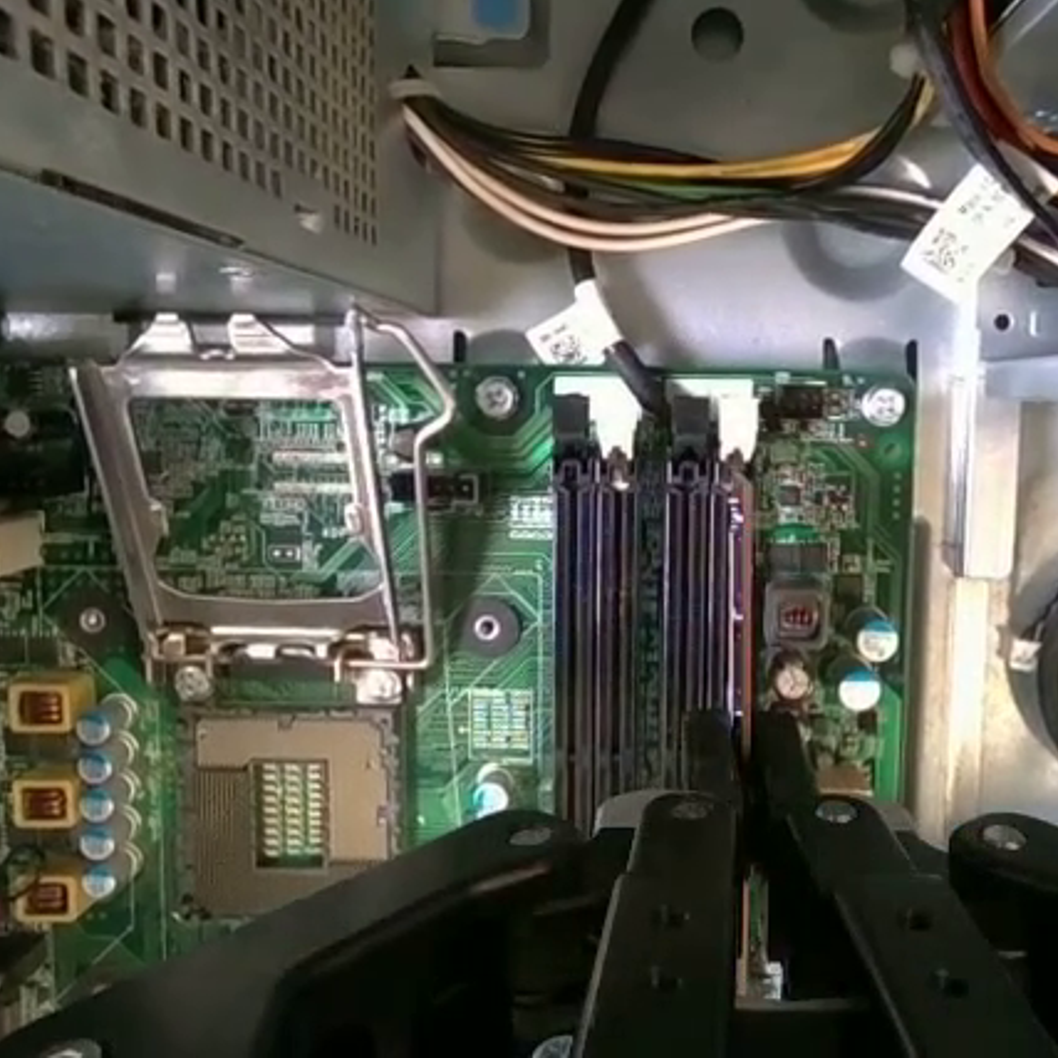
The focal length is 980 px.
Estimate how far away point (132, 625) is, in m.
0.183
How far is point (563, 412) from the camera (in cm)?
16.6
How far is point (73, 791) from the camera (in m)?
0.179
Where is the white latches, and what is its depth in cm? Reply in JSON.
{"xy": [722, 419], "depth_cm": 16.6}
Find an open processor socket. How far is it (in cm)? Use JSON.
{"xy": [273, 799], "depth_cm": 18.6}
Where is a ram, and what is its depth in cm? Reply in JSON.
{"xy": [732, 583], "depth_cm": 17.3}
